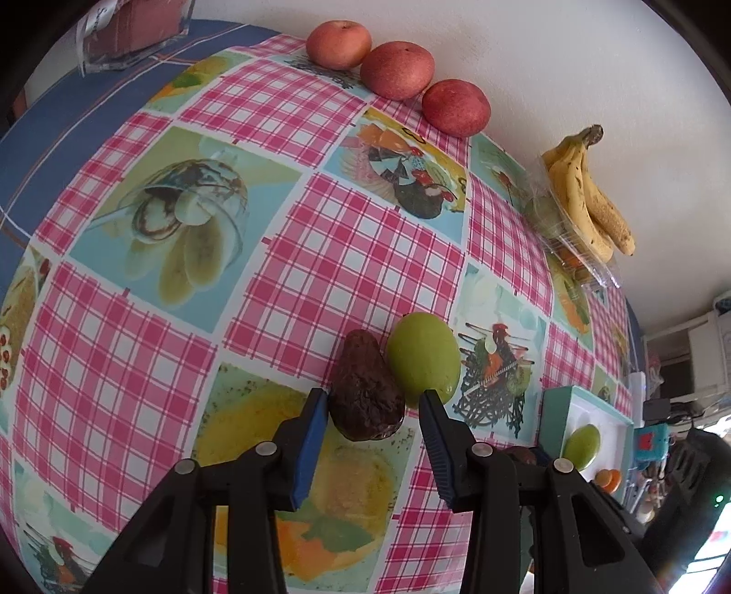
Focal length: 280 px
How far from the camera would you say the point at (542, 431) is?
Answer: Depth: 19.2cm.
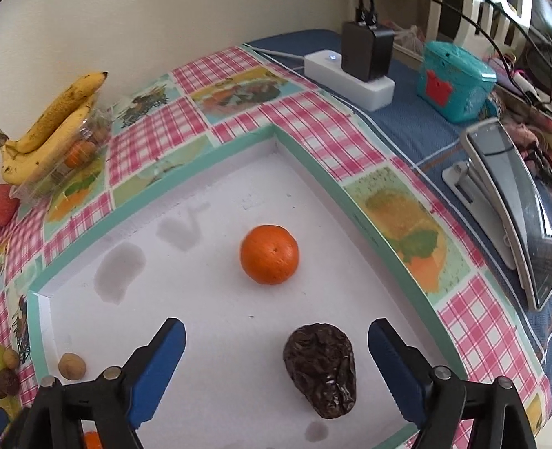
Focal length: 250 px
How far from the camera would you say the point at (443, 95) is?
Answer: Depth: 21.3cm.
